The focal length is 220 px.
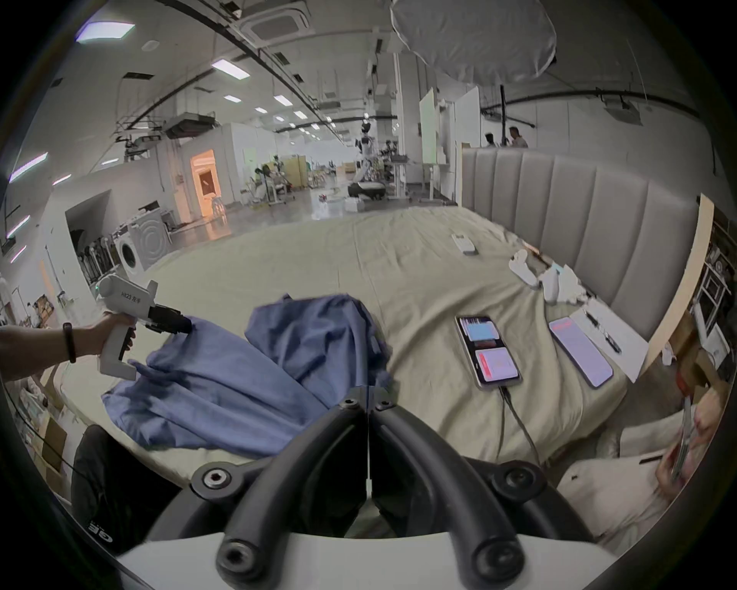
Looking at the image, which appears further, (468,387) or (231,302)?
(231,302)

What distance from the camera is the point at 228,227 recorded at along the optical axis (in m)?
3.831

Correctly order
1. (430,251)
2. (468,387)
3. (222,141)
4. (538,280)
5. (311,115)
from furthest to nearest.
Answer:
1. (311,115)
2. (222,141)
3. (430,251)
4. (538,280)
5. (468,387)

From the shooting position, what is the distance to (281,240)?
2.757ft

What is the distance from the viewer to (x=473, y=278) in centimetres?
48.5

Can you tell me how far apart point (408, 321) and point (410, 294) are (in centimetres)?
8.7

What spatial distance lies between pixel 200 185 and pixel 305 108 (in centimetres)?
452.2

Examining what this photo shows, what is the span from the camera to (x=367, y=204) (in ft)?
11.789

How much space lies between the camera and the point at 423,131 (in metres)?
3.492

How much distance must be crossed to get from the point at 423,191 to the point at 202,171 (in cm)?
731.4

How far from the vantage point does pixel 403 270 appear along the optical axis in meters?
0.542

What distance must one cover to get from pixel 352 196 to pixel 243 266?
3.624 meters

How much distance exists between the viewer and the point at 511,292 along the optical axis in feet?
1.391

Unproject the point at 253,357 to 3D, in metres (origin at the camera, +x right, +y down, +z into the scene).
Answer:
(-0.172, 0.093, 0.290)

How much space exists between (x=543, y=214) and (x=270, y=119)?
8557 millimetres

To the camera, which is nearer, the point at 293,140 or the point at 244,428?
the point at 244,428

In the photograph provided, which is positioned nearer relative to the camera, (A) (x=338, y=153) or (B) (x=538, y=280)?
(B) (x=538, y=280)

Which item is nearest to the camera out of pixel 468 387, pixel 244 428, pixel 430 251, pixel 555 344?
pixel 244 428

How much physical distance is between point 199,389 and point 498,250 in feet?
2.649

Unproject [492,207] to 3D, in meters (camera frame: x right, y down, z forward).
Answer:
(0.540, -0.380, 0.806)

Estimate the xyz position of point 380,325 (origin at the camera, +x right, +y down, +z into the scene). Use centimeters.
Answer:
(2.1, 5.3, 38.3)

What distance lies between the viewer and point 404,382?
0.920 ft

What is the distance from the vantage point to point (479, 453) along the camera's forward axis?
0.600 ft
